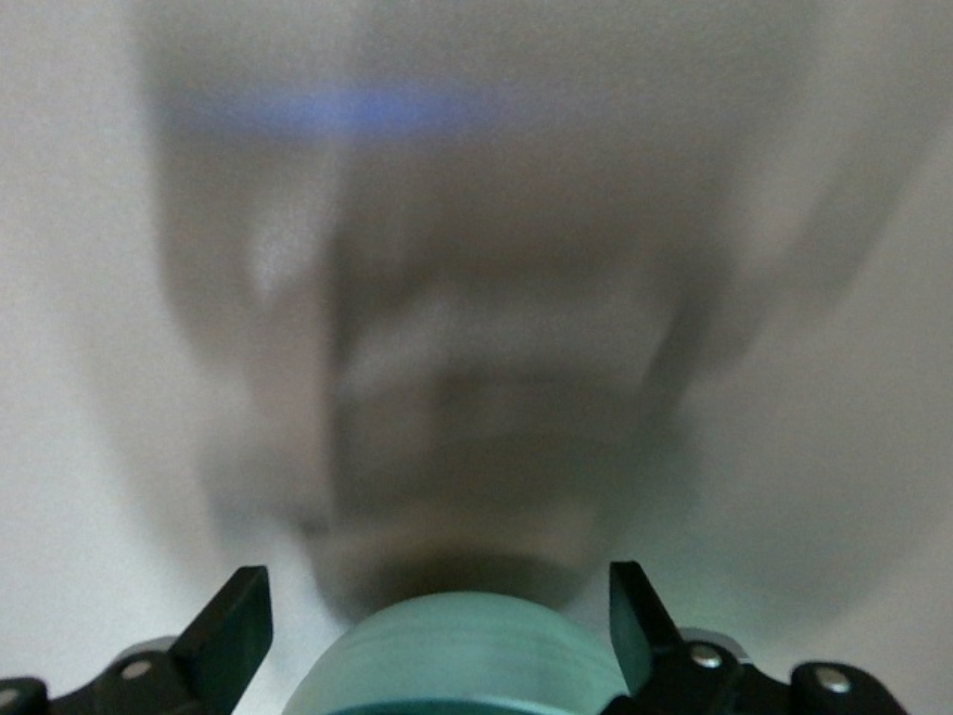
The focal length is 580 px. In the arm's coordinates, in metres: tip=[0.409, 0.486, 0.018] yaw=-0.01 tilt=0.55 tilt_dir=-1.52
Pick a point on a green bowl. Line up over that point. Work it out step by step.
Green bowl: pixel (454, 656)
Spot straight below the gripper: (442, 569)
Error right in the picture ≈ 0.003 m
Error up in the picture ≈ 0.004 m
Picture right, in the arm's axes = (cos(yaw), sin(yaw)) = (cos(-0.01), sin(-0.01)) = (1.000, -0.010)
Picture up, in the arm's axes = (-sin(yaw), cos(yaw)) = (0.010, 1.000)
Move = error right × picture right + error up × picture up = 0.003 × (1.000, -0.010) + 0.004 × (0.010, 1.000) = (0.003, 0.004) m
New position = tip + move = (0.409, 0.486) + (0.003, 0.004) = (0.412, 0.490) m
Distance to move = √(0.003² + 0.004²) = 0.005 m
Already lined up (within 0.02 m)? 0.005 < 0.02, so yes
